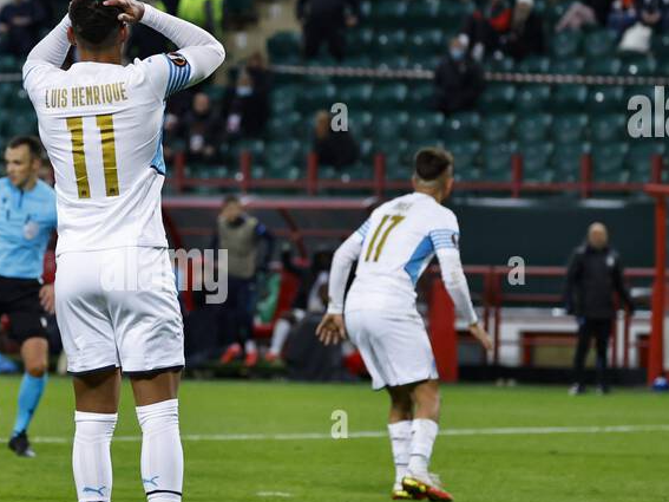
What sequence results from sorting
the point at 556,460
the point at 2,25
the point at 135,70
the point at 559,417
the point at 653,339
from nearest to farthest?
1. the point at 135,70
2. the point at 556,460
3. the point at 559,417
4. the point at 653,339
5. the point at 2,25

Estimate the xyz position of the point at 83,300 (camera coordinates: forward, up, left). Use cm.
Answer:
(933, -19, 99)

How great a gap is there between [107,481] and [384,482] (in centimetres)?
666

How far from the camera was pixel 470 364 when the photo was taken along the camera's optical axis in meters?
31.9

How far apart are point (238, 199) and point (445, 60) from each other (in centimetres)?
401

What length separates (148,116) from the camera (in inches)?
366

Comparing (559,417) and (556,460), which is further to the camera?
(559,417)

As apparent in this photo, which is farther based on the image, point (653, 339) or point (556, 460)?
point (653, 339)

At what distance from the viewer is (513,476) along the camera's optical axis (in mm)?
16590

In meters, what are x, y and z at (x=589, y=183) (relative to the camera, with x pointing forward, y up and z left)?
(32.66, 0.91, -3.45)

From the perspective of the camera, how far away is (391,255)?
15.4m

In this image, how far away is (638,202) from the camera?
31621mm

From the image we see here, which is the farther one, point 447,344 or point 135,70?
point 447,344

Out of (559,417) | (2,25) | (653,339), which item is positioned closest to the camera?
(559,417)

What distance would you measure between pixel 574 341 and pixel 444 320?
195 centimetres

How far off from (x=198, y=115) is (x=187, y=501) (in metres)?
21.0

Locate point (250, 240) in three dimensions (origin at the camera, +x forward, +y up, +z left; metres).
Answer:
(31.52, 0.14, 1.11)

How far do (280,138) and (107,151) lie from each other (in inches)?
1021

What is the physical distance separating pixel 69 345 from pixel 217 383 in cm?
2080

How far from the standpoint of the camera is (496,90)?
34.5 m

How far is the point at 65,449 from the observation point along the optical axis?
60.1 ft

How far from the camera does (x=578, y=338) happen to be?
2982cm

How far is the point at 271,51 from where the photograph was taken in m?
37.2
